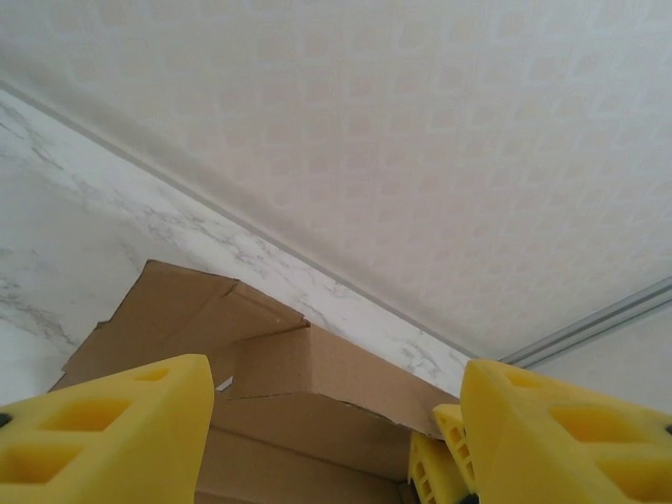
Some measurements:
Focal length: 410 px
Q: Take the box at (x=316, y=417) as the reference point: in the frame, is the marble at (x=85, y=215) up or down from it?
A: up
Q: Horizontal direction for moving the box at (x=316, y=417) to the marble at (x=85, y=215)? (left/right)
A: left
